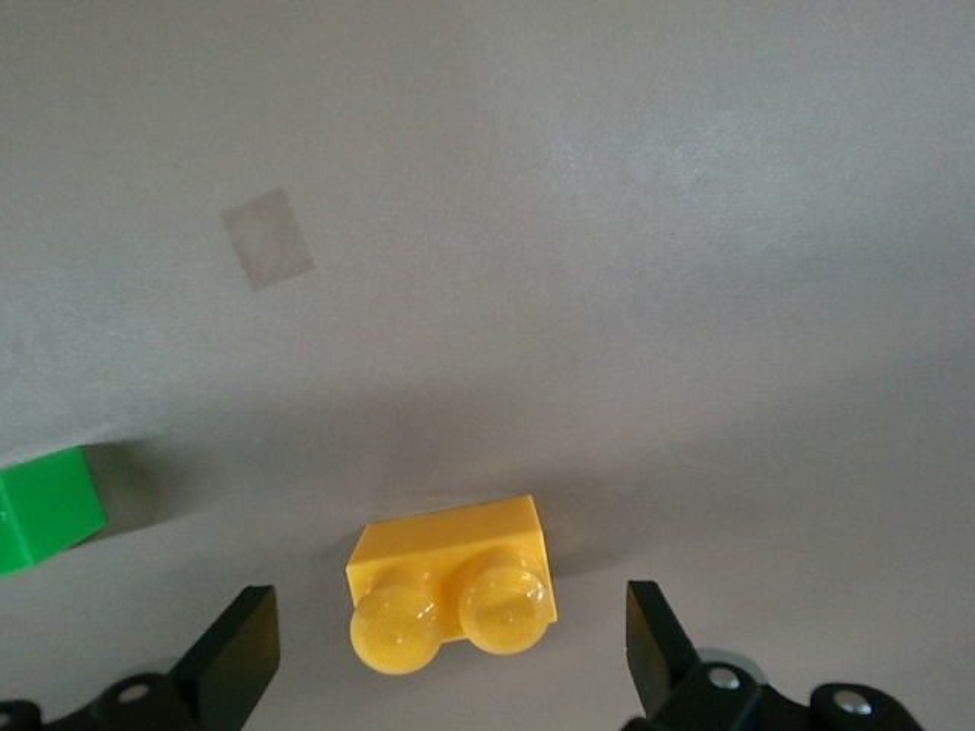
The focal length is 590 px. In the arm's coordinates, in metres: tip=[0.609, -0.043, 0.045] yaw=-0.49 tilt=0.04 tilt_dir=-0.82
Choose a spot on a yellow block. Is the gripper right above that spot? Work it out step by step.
Yellow block: pixel (462, 571)
Where the gripper would land: (456, 575)
Gap right in the image ~ 0.001 m
Gap up in the image ~ -0.002 m
Image right, in the arm's axes = (cos(yaw), sin(yaw)) = (cos(-0.49), sin(-0.49)) = (0.882, -0.471)
Image up, in the arm's axes = (-sin(yaw), cos(yaw)) = (0.471, 0.882)
Move = gap right * image right + gap up * image up = 0.001 * (0.882, -0.471) + (-0.002) * (0.471, 0.882) = (0.000, -0.002) m
Target = tip + move = (0.609, -0.043) + (0.000, -0.002) = (0.609, -0.045) m
Length of the move = sqrt(0.000**2 + (-0.002)**2) = 0.002 m
Lined up (within 0.02 m)? 0.002 < 0.02, so yes
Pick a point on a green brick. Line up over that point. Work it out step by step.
Green brick: pixel (49, 501)
Where the gripper would land: (456, 575)
Gap right in the image ~ -0.131 m
Gap up in the image ~ 0.021 m
Image right, in the arm's axes = (cos(yaw), sin(yaw)) = (cos(-0.49), sin(-0.49)) = (0.882, -0.471)
Image up, in the arm's axes = (-sin(yaw), cos(yaw)) = (0.471, 0.882)
Move = gap right * image right + gap up * image up = -0.131 * (0.882, -0.471) + 0.021 * (0.471, 0.882) = (-0.106, 0.080) m
Target = tip + move = (0.609, -0.043) + (-0.106, 0.080) = (0.503, 0.037) m
Length of the move = sqrt((-0.106)**2 + 0.080**2) = 0.133 m
Lined up already (within 0.02 m)? 0.133 >= 0.02, so no
